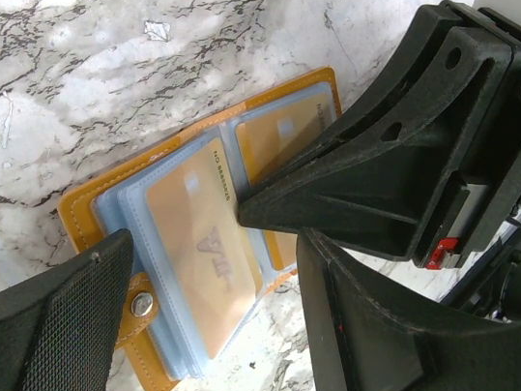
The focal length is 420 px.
Q1. How far do the fingertips need to slide left or right to match up with the small snap stud at (142, 305)?
A: left by 1 inch B: right by 1 inch
A1. A

